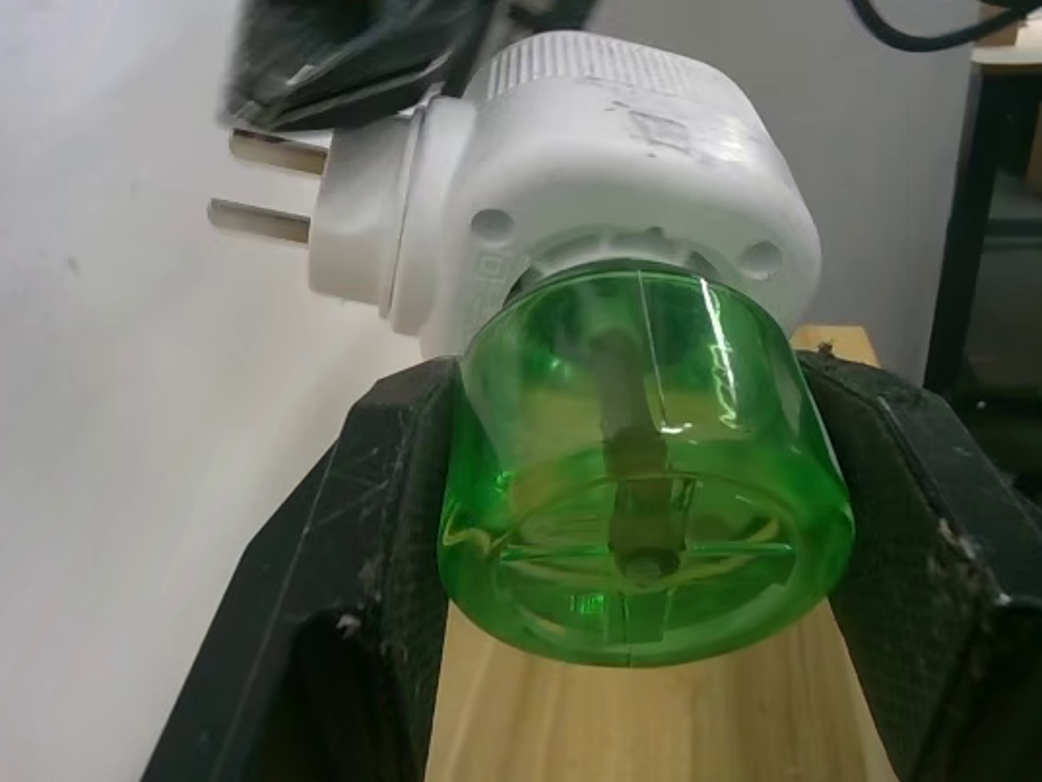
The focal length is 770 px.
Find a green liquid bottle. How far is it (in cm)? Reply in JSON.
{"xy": [649, 499], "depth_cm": 7.1}
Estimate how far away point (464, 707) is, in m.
0.26
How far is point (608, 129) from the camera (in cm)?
9.5
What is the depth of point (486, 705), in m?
0.26
